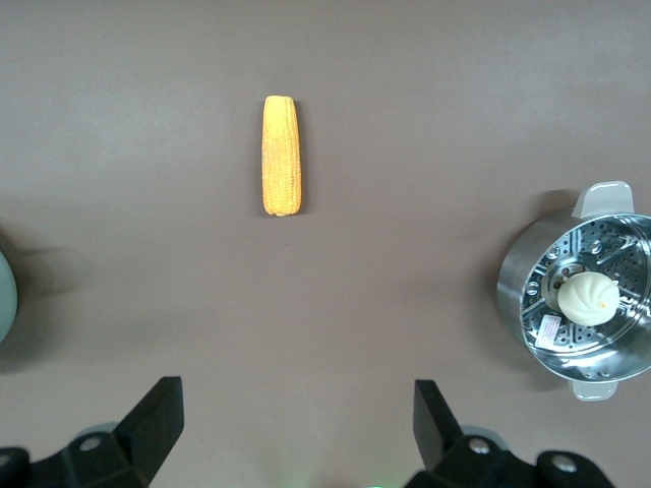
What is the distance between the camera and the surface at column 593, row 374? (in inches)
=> 22.6 inches
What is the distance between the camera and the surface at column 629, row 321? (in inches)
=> 22.9 inches
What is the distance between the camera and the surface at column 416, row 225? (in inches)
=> 22.6 inches
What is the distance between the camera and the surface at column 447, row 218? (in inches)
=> 22.5 inches
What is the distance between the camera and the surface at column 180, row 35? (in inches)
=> 20.1 inches
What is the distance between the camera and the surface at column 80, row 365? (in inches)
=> 24.6 inches
